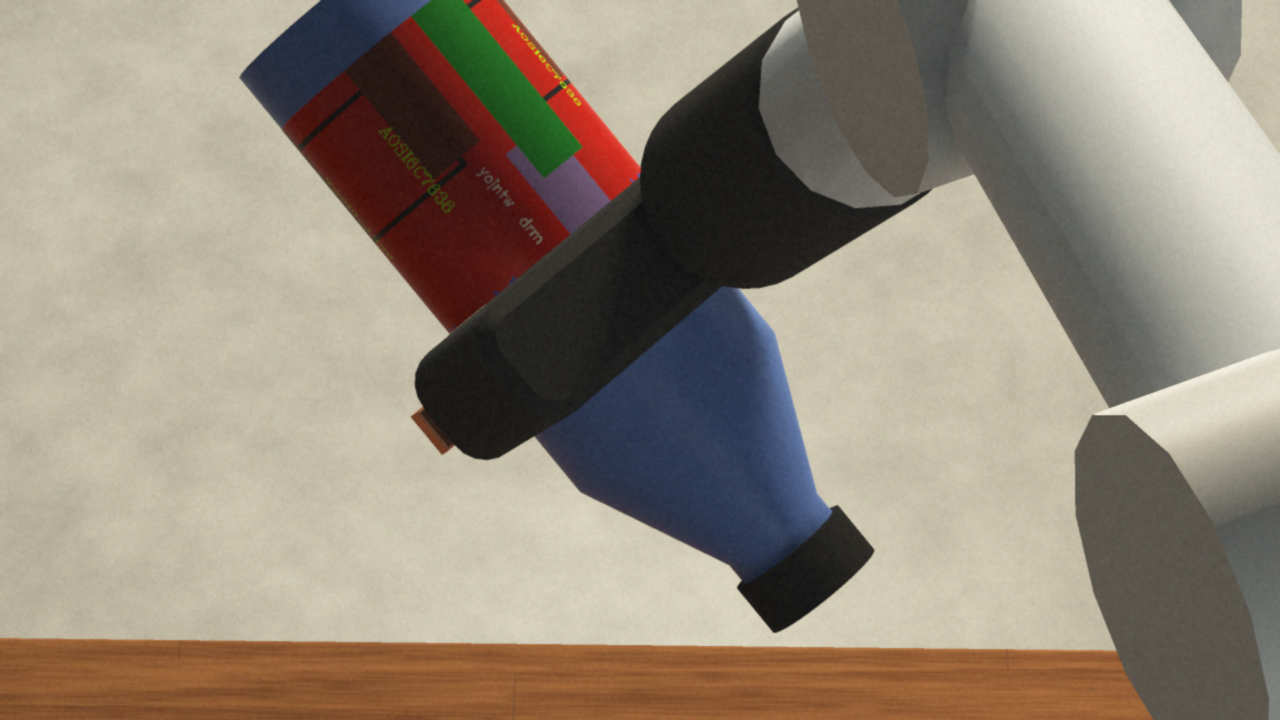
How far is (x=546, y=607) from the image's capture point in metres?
2.160

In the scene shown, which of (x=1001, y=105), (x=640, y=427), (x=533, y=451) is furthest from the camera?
(x=533, y=451)

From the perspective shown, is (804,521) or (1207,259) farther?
(804,521)

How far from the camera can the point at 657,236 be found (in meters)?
0.756

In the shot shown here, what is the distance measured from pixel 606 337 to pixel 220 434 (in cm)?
150.2

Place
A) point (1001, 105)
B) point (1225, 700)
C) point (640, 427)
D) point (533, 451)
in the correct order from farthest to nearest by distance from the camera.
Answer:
point (533, 451) → point (640, 427) → point (1001, 105) → point (1225, 700)

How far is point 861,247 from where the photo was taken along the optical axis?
2.320 metres

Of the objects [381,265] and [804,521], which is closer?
[804,521]

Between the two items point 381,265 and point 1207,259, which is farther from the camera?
point 381,265

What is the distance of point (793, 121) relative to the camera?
2.235 feet

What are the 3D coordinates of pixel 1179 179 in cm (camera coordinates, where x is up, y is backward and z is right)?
(2.6, -54.3, 7.7)

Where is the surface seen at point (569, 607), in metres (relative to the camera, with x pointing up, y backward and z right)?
(-0.140, -2.160, -0.040)

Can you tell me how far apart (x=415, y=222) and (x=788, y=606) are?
12.0 cm

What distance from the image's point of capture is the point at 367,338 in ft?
7.472

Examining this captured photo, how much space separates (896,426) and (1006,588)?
5.05 inches

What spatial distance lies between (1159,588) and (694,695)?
0.615 metres

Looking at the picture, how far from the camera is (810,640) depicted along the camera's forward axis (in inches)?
84.51

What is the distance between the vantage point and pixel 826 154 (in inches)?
26.70

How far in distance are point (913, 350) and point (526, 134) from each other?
1447 millimetres

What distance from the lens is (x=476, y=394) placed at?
2.497 feet

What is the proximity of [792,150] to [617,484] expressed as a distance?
17.8 cm

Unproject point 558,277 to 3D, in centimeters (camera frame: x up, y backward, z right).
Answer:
(1.6, -75.1, -1.6)

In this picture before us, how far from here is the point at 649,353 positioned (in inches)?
32.98
